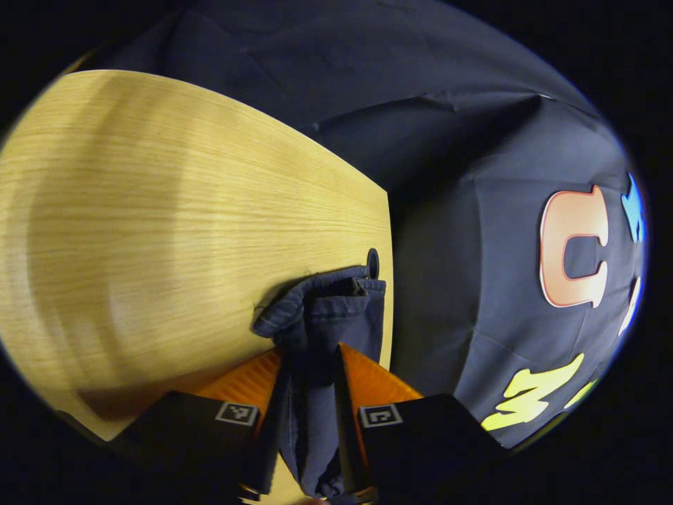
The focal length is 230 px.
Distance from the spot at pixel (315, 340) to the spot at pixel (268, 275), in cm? Roughly 6 cm.
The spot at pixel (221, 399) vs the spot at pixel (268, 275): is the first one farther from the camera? Nope.
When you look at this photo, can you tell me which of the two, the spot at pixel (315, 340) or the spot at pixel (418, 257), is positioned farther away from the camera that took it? It's the spot at pixel (418, 257).
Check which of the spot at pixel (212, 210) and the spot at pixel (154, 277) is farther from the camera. That's the spot at pixel (212, 210).
